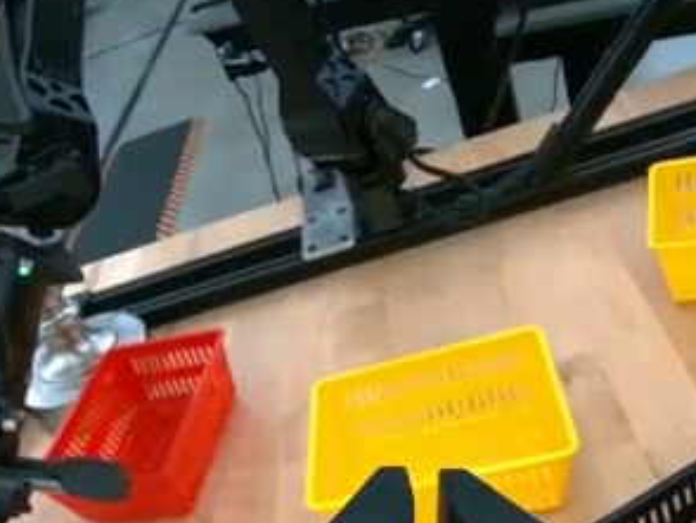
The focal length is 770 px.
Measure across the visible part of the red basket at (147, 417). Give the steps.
Physical size ≈ 12.8 cm
Edge pixels: (51, 449), (226, 417)
Size in pixels = √((226 - 51)² + (449 - 417)²) = 178 px
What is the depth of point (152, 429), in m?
0.626
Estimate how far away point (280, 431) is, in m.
0.574
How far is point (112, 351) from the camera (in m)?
0.627
